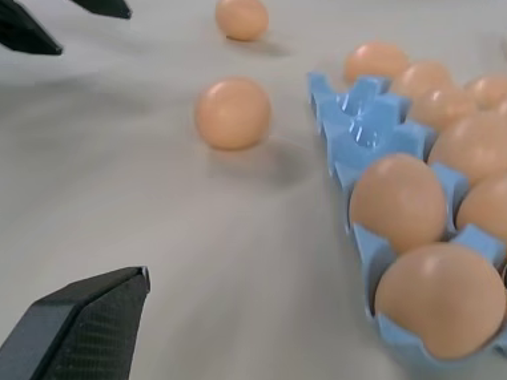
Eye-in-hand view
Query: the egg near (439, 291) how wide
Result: 4.3 centimetres
